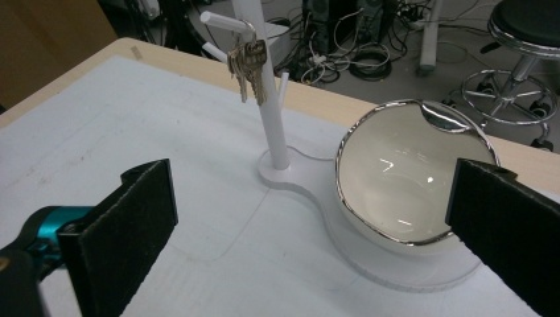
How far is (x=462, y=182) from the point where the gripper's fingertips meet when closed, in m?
0.053

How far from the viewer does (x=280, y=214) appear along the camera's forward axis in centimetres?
32.0

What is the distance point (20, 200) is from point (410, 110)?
0.488 metres

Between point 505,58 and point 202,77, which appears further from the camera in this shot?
point 505,58

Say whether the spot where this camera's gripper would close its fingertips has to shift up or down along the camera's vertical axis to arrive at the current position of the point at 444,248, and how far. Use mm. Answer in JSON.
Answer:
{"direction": "down", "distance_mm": 60}

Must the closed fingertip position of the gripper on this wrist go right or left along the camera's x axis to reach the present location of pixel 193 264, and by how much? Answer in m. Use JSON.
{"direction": "left", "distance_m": 0.098}

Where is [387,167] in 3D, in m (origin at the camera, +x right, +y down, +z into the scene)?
(0.113, 0.008, 0.298)

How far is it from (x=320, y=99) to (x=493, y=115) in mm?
977

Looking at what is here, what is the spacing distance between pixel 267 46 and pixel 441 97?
135.4 cm

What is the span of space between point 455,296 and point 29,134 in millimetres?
624

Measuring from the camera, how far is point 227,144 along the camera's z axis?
1.294 ft

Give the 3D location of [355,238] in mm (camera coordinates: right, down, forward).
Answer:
(76, 78, 281)

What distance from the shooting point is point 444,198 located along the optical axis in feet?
0.912

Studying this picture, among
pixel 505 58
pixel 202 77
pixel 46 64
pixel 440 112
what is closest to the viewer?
pixel 440 112

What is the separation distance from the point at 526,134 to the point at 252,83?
52.70 inches

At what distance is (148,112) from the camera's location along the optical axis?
1.507ft

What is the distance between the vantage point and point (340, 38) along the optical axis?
1641mm

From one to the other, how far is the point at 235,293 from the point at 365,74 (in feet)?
4.586

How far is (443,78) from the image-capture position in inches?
55.07

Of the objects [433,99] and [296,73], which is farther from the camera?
[296,73]

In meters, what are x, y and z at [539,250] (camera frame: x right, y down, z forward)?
(0.058, 0.020, 0.063)

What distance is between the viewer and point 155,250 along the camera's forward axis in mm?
78

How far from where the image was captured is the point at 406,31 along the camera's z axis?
168.3cm

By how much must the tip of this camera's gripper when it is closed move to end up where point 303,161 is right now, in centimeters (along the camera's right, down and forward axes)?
(2.0, -0.5, 23.4)

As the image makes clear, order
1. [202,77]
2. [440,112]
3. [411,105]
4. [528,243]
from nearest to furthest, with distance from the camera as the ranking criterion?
[528,243]
[440,112]
[411,105]
[202,77]

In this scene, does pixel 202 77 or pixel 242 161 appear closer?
pixel 242 161

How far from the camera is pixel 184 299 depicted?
278 millimetres
